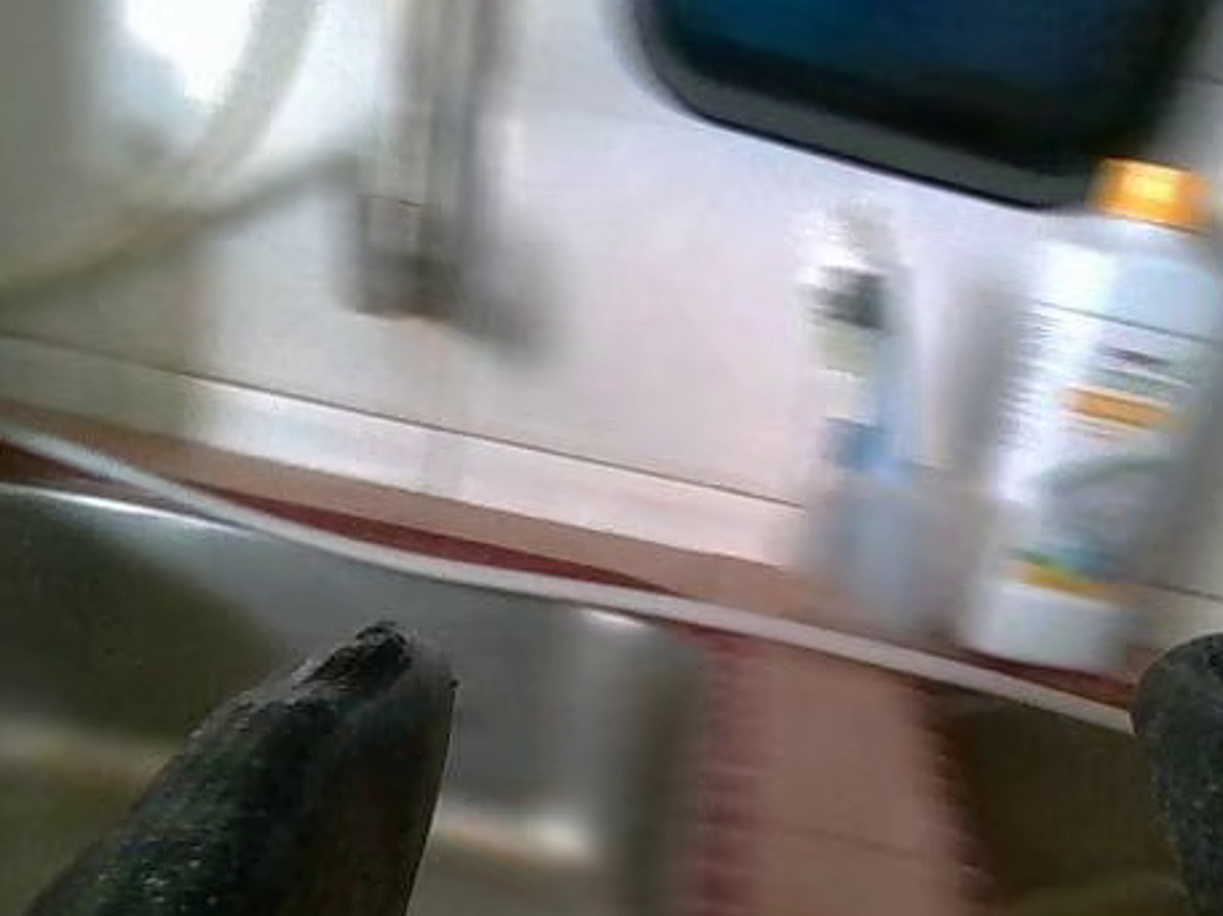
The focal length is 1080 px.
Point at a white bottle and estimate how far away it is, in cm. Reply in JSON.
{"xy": [1130, 320], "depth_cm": 46.4}
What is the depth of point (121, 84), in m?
0.528
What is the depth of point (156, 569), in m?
0.511
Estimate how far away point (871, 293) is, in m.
0.432
